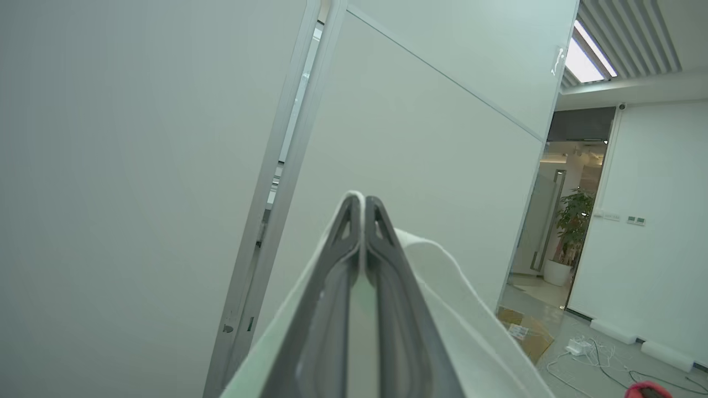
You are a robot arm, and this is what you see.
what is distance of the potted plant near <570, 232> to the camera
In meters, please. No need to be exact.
About 3.82m.
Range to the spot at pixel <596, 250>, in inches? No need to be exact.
About 117in.
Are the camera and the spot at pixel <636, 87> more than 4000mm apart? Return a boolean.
False
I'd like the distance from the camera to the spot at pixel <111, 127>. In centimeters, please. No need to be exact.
About 44cm.
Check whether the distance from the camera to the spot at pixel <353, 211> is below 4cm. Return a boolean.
False
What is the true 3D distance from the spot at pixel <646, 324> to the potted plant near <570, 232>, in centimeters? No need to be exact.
About 151cm.
